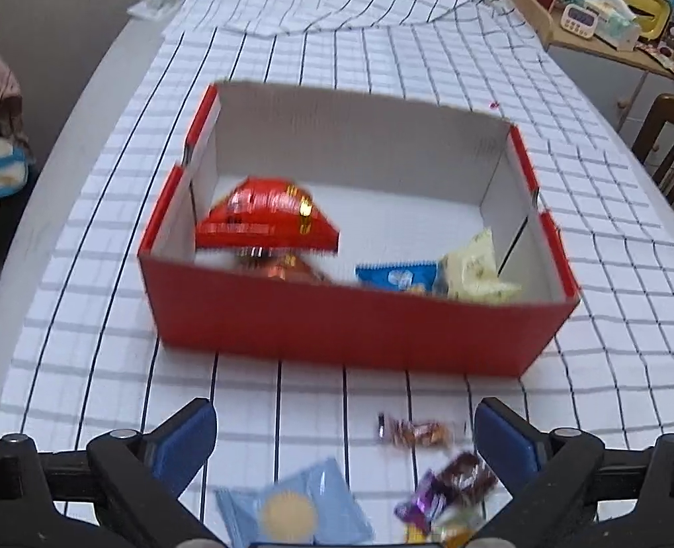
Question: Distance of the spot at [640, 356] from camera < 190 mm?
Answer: nope

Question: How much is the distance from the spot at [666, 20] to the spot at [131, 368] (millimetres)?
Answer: about 1392 mm

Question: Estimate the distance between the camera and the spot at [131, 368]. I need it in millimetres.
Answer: about 344 mm

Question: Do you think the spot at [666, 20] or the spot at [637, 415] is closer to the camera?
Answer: the spot at [637, 415]

